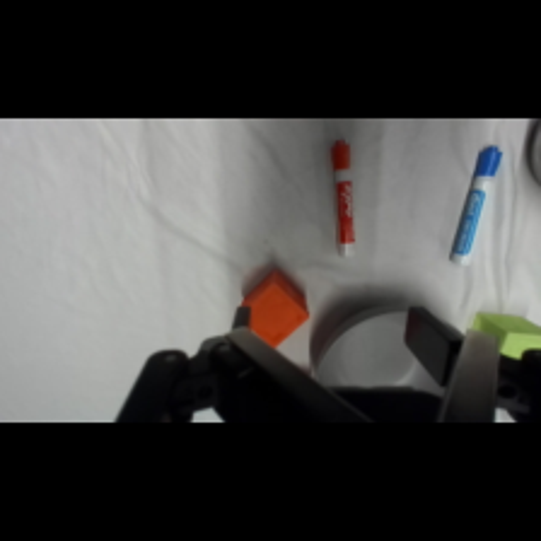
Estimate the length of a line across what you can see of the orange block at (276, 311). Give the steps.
Real span: about 6.1 cm
Endpoints: (255, 290), (294, 329)
Apparent span = sqrt((294 - 255)^2 + (329 - 290)^2) = 55 px
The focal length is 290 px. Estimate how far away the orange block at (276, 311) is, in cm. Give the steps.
Distance = focal length * real span / apparent span = 290 * 6.1 / 55 = 32.2 cm
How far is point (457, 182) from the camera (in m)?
0.319
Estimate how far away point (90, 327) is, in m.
0.378
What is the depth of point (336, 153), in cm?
30.8
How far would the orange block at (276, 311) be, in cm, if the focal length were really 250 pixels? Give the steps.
Distance = focal length * real span / apparent span = 250 * 6.1 / 55 = 27.7 cm
